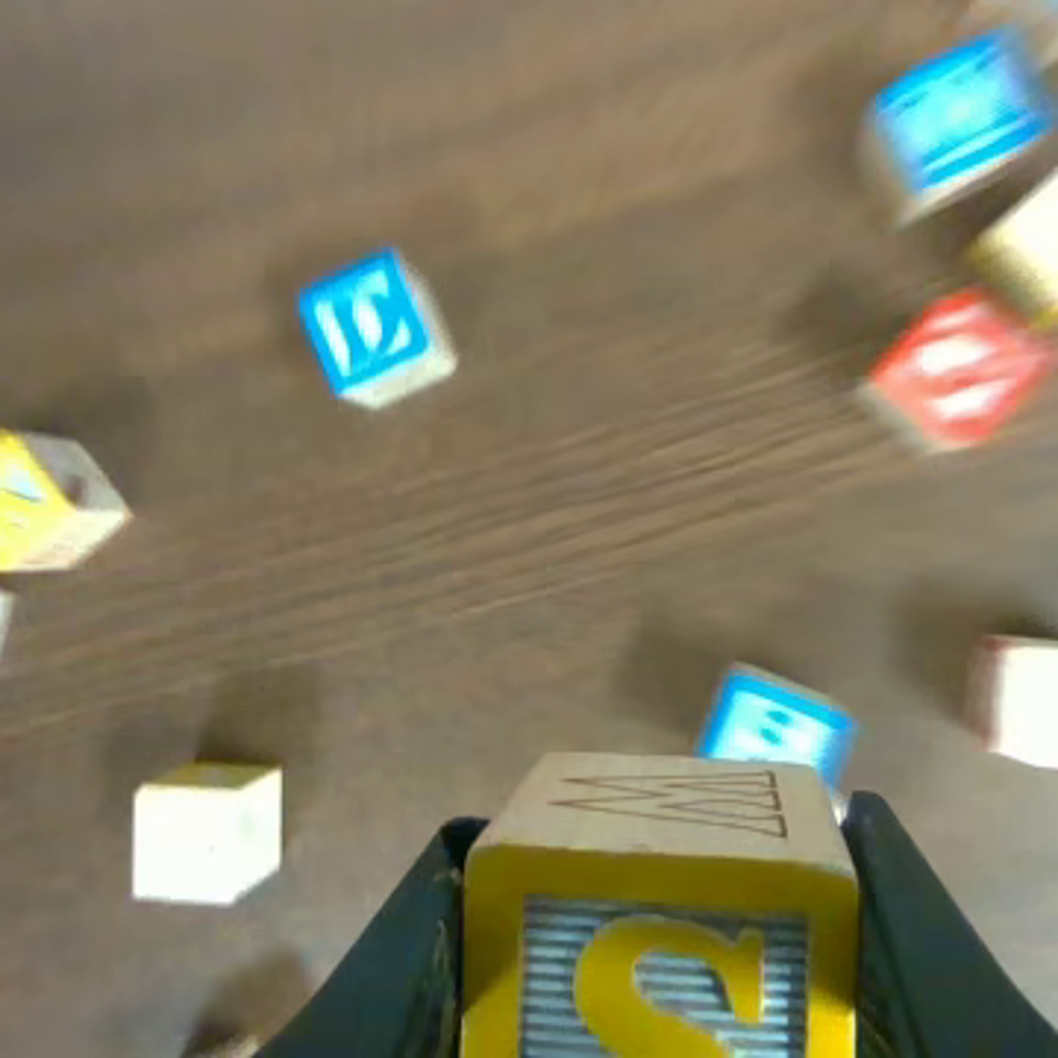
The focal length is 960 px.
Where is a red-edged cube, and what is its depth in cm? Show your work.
Position in the image: (956, 377)
Edges: (908, 430), (1010, 317)
Span in pixels = sqrt((1010 - 908)^2 + (430 - 317)^2) = 152 px
Physical span ≈ 4.0 cm
Depth = focal length * physical span / span in pixels = 960 * 4.0 / 152 = 25.3 cm
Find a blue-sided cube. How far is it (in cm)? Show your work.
Position in the image: (774, 721)
Edges: (715, 707), (849, 752)
Span in pixels = sqrt((849 - 715)^2 + (752 - 707)^2) = 141 px
Physical span ≈ 3.8 cm
Depth = focal length * physical span / span in pixels = 960 * 3.8 / 141 = 25.9 cm
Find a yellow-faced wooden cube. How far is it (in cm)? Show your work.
Position in the image: (656, 865)
Edges: (465, 905), (856, 905)
Span in pixels = 856 - 465 = 391 px
Physical span ≈ 3.2 cm
Depth = focal length * physical span / span in pixels = 960 * 3.2 / 391 = 7.9 cm
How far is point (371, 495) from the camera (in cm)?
30.0
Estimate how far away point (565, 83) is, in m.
0.297
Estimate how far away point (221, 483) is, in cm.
30.4
